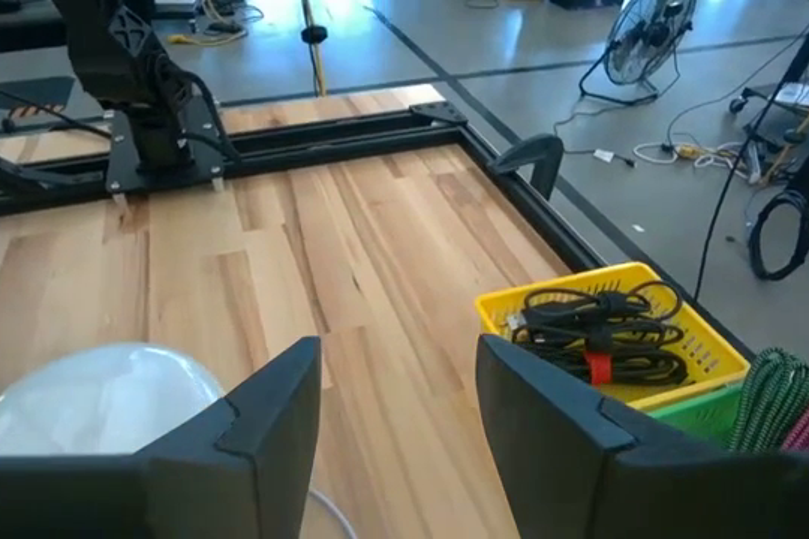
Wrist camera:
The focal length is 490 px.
1. Is there more horizontal room between the yellow bin at column 718, row 366 and the left edge of the photo than between it and the right edge?
yes
2. If you had to point to where the green basket at column 701, row 416 isn't, would you point right or left of centre?
left
